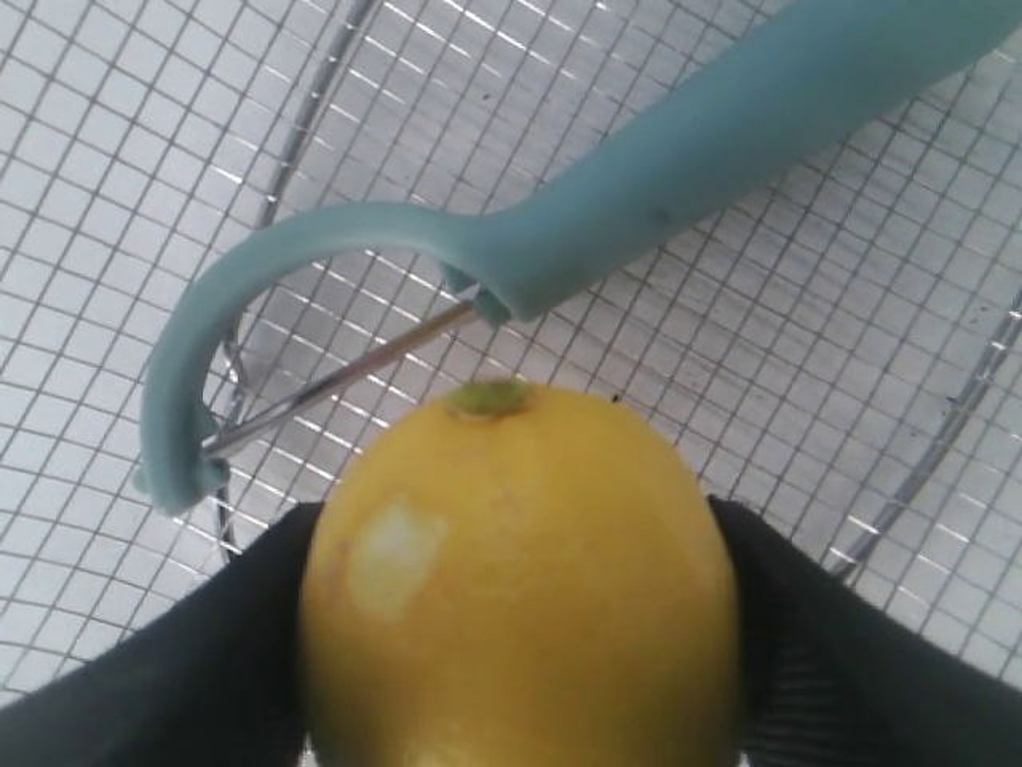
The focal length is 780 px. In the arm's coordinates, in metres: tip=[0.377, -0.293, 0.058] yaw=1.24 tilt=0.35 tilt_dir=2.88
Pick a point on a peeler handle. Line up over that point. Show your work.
Peeler handle: at (821, 67)
Where the gripper would land: (519, 557)
Offset right in the picture ≈ 0.050 m
Offset up in the picture ≈ 0.079 m
Picture right, in the arm's axes = (cos(yaw), sin(yaw)) = (cos(1.24), sin(1.24)) = (0.325, 0.946)
Picture up, in the arm's axes = (-sin(yaw), cos(yaw)) = (-0.946, 0.325)
Move = offset right × picture right + offset up × picture up = 0.050 × (0.325, 0.946) + 0.079 × (-0.946, 0.325) = (-0.058, 0.073) m
Goal = tip + move = (0.377, -0.293) + (-0.058, 0.073) = (0.319, -0.220) m
Distance to move = √((-0.058)² + 0.073²) = 0.093 m
Lined up before moving (within 0.02 m)? 0.093 ≥ 0.02, so no
